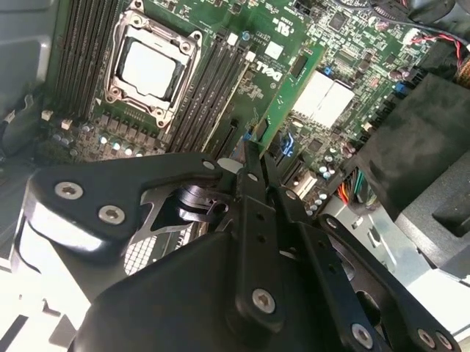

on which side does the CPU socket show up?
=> Left
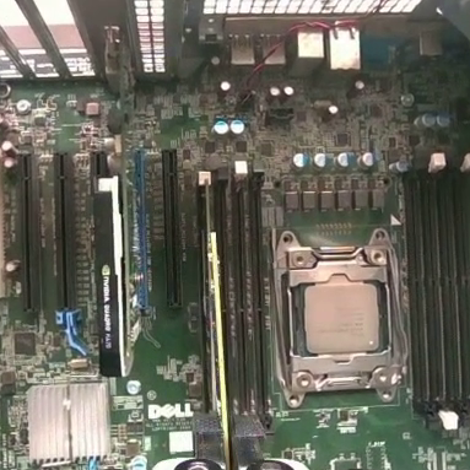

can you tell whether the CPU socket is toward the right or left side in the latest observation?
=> Right
